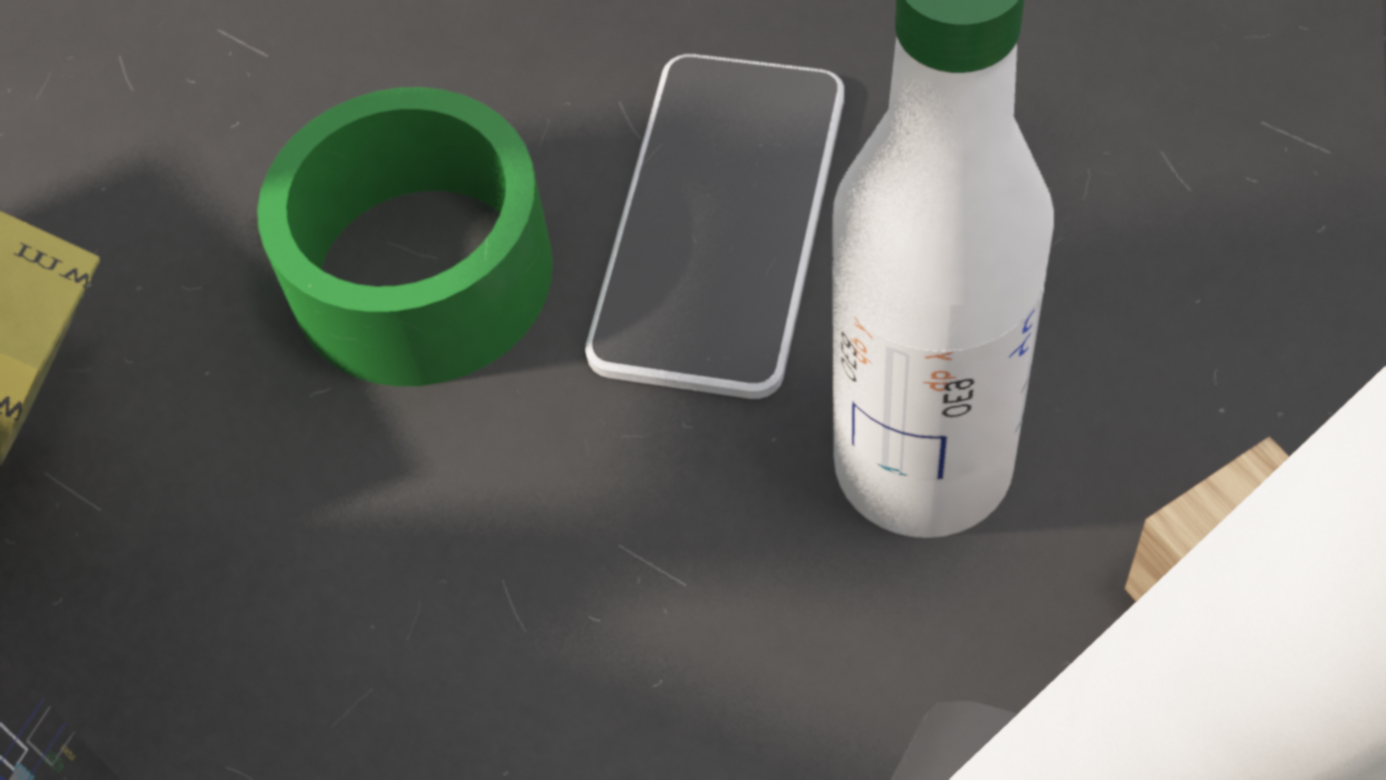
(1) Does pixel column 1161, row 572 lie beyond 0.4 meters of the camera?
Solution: Yes.
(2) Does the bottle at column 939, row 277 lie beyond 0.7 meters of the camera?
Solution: No.
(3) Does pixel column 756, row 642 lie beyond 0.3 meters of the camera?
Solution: Yes.
